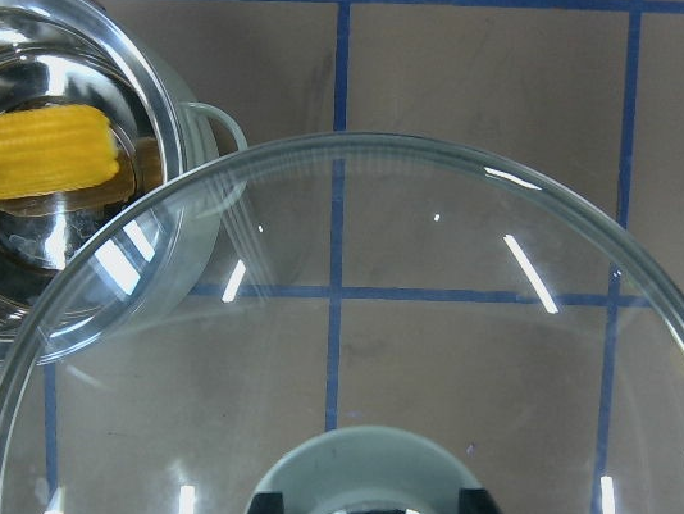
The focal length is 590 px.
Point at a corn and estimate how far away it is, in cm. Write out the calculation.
Position in the image: (44, 150)
Endpoints: (5, 114), (16, 197)
Span in pixels = √((16 - 5)² + (197 - 114)²) = 84 px
Real span ≈ 4.8 cm
Distance = focal length × real span / span in pixels = 590 × 4.8 / 84 = 33.7 cm
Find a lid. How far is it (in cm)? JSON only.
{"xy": [416, 285], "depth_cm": 48.5}
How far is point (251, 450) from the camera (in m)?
0.456
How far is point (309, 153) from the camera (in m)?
0.199
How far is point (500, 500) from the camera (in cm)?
49.8
